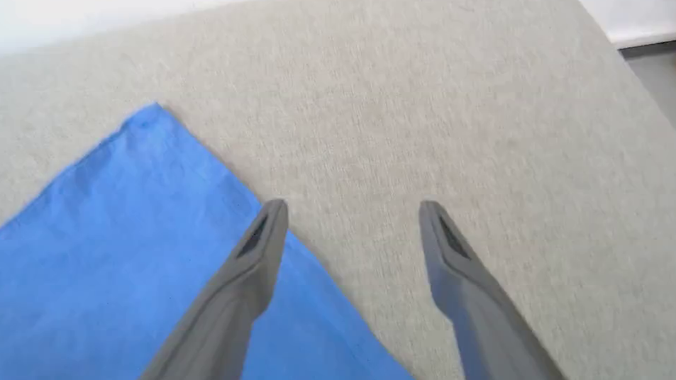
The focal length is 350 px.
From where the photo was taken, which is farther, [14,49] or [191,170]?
[14,49]

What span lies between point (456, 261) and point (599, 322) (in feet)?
0.61

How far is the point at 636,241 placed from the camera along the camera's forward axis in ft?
0.71

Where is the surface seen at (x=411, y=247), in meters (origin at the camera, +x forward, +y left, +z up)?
(0.227, -0.047, -0.037)

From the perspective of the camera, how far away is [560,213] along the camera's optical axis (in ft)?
0.74

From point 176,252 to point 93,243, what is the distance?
6.3 centimetres

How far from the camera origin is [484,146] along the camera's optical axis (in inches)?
9.84

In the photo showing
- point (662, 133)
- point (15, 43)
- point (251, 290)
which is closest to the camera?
point (251, 290)

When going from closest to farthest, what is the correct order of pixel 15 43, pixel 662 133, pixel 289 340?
pixel 289 340
pixel 662 133
pixel 15 43

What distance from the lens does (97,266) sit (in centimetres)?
24.2

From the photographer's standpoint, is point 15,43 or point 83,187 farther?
point 15,43

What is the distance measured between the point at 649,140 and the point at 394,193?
200 millimetres

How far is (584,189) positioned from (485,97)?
98 mm

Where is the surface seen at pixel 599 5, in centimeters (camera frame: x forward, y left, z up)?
(55.6, -45.6, 32.1)

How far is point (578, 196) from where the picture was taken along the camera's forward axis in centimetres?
23.1

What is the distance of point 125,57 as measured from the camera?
1.133 feet

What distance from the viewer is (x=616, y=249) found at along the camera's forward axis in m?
0.22

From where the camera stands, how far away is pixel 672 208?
22.4 cm

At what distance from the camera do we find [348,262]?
0.23m

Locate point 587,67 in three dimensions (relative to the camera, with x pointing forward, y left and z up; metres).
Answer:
(0.279, -0.213, 0.104)

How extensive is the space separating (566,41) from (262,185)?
0.29 metres

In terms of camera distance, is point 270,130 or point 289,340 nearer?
point 289,340

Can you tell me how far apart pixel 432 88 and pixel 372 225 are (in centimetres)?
12.6
